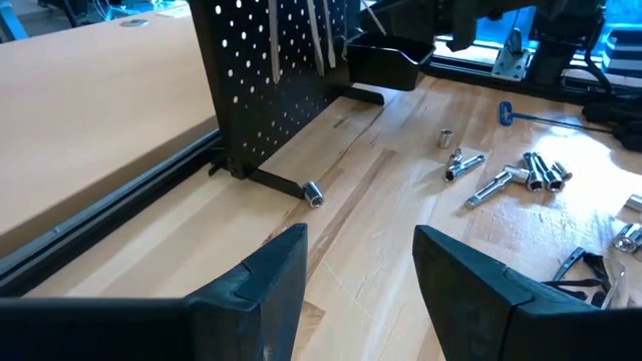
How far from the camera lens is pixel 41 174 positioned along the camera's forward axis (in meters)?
0.39

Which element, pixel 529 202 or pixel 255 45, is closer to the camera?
pixel 255 45

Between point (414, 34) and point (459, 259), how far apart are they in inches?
12.84

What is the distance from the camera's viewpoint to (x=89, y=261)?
294 mm

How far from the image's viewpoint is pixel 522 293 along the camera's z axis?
0.200ft

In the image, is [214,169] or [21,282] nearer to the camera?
[21,282]

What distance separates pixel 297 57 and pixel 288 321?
0.34m

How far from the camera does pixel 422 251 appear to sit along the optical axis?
9.6 centimetres

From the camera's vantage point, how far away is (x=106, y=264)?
29.2cm

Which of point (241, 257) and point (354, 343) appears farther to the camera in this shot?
point (241, 257)

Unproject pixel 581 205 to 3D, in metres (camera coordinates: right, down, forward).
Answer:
(0.283, 0.024, 0.353)

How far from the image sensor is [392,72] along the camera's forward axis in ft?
1.42

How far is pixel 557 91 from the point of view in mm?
541

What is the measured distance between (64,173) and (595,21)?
2.470 ft

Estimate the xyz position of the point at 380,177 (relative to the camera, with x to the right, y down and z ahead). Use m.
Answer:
(0.068, -0.007, 0.389)

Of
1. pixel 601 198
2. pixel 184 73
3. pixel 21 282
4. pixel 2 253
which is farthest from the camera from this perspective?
pixel 184 73

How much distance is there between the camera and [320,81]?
0.44 metres

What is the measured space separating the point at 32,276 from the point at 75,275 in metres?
0.03

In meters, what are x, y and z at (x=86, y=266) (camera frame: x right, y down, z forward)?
(-0.215, 0.075, 0.290)

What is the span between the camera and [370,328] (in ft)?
0.81

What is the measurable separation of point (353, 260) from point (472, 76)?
47.3cm

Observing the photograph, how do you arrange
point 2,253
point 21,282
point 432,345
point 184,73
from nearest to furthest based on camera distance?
point 432,345, point 21,282, point 2,253, point 184,73

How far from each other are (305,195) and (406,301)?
149 mm
